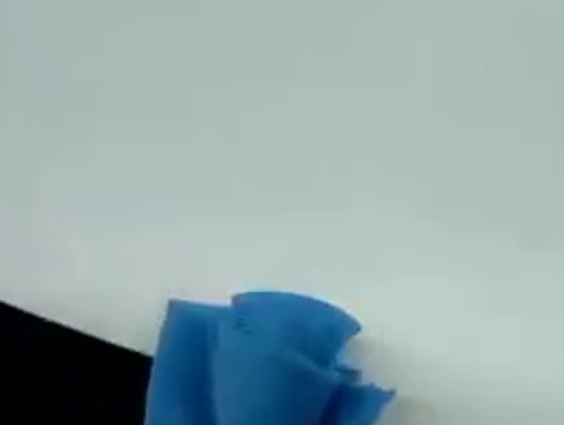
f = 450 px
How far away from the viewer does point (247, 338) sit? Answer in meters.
about 0.102 meters
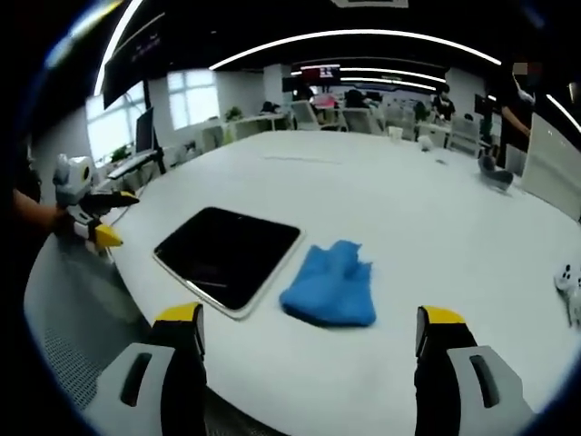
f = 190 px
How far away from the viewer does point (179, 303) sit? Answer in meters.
about 0.188 meters
